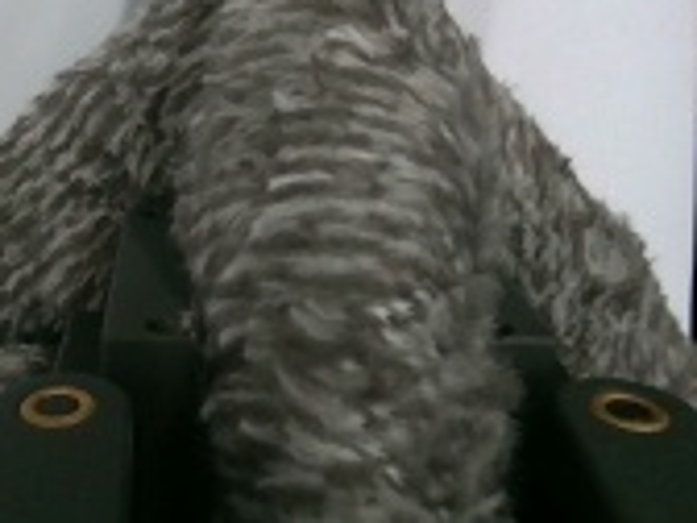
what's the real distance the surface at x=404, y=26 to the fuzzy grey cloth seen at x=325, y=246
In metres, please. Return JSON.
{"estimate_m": 0.025}
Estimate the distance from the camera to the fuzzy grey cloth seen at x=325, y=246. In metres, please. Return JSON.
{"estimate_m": 0.072}
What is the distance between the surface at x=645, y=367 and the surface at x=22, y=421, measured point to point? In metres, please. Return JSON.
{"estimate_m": 0.074}
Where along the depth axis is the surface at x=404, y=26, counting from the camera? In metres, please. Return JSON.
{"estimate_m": 0.084}
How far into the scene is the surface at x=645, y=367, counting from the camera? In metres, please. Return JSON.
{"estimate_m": 0.112}
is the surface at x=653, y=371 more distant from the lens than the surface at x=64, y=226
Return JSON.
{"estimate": true}
